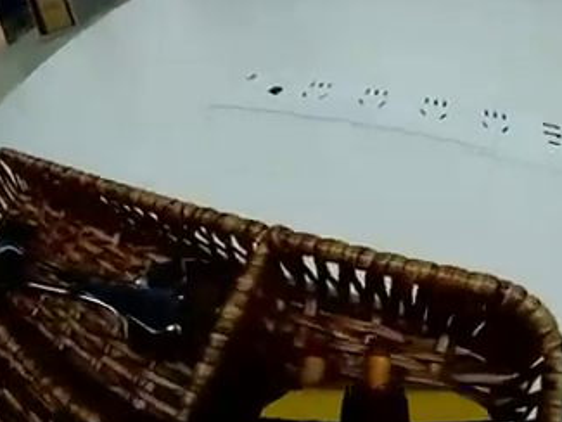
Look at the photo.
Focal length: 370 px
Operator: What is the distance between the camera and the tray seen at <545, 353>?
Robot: 0.072 m.
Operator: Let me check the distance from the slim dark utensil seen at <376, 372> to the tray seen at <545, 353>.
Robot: 0.055 m.
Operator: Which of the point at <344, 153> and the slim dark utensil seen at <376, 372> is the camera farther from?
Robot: The point at <344, 153>.
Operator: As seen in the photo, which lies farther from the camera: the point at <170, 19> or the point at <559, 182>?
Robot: The point at <170, 19>.
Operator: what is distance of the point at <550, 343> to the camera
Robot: 0.072 m.
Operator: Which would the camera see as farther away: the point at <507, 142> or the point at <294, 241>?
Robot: The point at <507, 142>.
